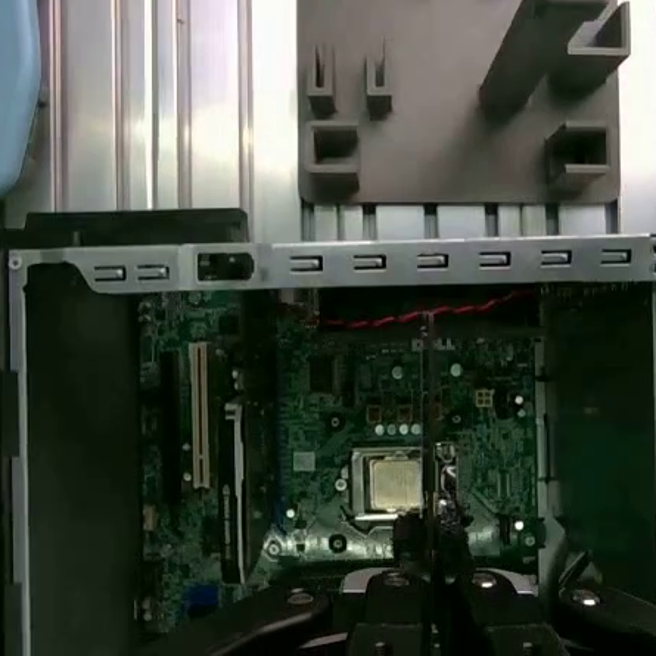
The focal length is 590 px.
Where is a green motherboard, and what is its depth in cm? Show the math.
Pixel: (353, 404)
Edges: (143, 464), (537, 464)
Size in the image = 537 - 143 = 394 px
Real size ~ 24.3 cm
Distance from the camera = focal length * real size / size in the image = 590 * 24.3 / 394 = 36.4 cm
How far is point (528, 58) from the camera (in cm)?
30.8
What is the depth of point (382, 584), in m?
0.113
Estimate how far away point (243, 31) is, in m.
0.375
